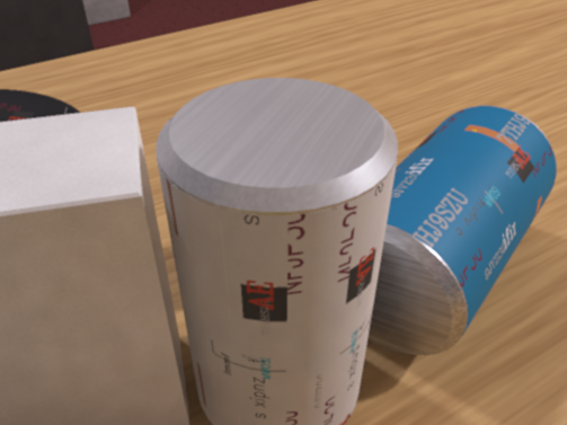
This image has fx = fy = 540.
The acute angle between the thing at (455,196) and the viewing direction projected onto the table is 36 degrees.
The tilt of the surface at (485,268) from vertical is 25 degrees.
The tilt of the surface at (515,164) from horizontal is 34 degrees.
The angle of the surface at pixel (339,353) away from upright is 0 degrees.
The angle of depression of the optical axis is 39 degrees.
